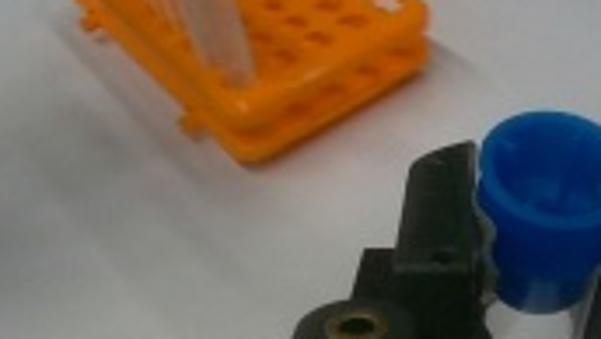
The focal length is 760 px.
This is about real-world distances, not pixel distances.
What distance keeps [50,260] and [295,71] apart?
142 millimetres

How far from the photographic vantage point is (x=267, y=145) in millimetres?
381

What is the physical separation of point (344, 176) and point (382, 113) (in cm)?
5.0

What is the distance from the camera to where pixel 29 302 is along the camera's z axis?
0.36 metres

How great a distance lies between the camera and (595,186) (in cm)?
8.5

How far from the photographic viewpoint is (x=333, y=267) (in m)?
0.34

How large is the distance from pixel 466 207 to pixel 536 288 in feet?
0.04

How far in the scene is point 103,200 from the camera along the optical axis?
0.40 m

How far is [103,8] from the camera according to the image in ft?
1.54

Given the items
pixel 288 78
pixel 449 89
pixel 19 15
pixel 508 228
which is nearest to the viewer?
pixel 508 228

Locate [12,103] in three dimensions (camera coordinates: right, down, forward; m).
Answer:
(-0.162, -0.038, 0.481)

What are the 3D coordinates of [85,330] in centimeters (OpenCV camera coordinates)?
(-8.8, 6.8, 34.6)

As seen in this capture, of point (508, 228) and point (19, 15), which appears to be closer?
point (508, 228)

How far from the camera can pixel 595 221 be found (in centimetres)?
7.8

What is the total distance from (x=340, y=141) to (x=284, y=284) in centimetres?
9.2

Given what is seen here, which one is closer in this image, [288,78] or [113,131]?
[288,78]

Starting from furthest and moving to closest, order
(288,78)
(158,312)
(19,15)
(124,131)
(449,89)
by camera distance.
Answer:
(19,15)
(124,131)
(449,89)
(288,78)
(158,312)

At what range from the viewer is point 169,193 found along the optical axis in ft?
1.30

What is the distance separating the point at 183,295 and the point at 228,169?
3.08 inches

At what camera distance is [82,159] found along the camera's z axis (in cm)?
43.1

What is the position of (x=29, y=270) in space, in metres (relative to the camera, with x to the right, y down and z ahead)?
(-0.120, 0.046, 0.378)

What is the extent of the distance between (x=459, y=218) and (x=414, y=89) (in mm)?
344

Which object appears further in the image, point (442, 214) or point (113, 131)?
point (113, 131)
